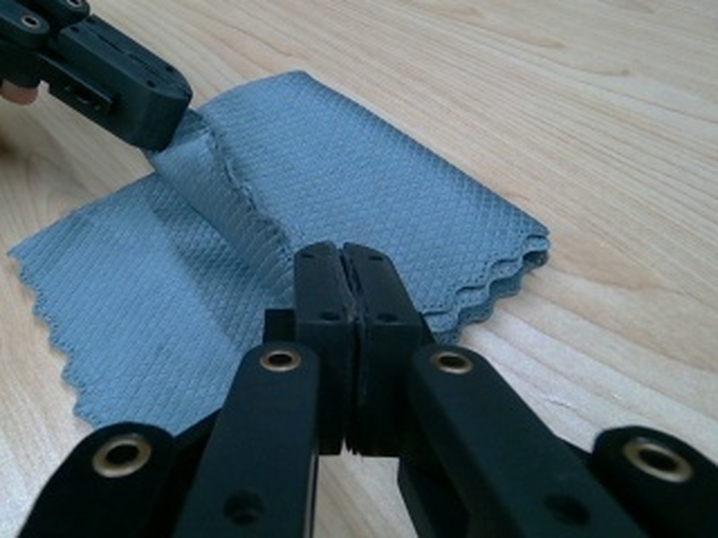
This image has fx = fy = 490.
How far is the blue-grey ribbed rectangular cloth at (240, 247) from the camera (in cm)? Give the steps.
Physical span: about 14.2 cm
Edge pixels: (39, 315), (463, 174)
Span in the image = sqrt((463 - 39)^2 + (315 - 174)^2) = 447 px
Depth = focal length * physical span / span in the image = 490 * 14.2 / 447 = 15.6 cm
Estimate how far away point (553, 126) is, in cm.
19.3
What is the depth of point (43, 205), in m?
0.19
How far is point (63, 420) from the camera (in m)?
0.13
